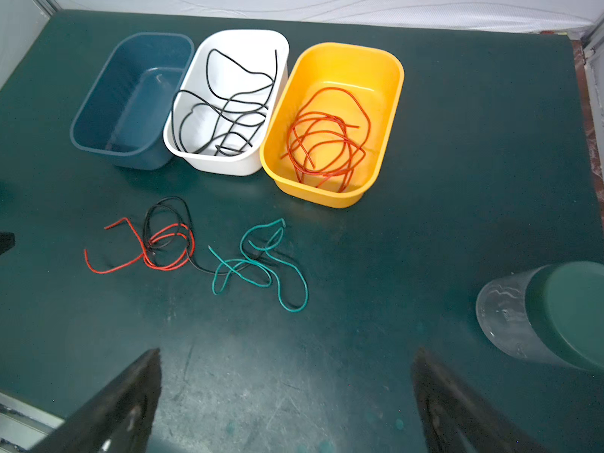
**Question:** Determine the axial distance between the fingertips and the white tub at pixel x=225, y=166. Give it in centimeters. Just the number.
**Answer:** 31.4

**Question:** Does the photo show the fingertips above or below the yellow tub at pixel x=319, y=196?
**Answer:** below

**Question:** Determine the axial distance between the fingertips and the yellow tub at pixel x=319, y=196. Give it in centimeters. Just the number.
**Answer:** 25.7

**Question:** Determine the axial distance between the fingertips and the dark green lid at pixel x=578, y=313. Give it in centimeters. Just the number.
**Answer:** 8.6

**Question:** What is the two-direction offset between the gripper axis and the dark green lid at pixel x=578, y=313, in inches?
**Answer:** right by 9.3 and down by 2.7

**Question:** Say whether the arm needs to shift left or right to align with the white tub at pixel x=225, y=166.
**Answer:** left

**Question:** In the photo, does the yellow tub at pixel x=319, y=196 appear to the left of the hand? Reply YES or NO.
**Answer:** NO

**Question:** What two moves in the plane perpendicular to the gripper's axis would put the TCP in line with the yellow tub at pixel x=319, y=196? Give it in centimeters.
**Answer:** right by 4.9 and down by 4.3

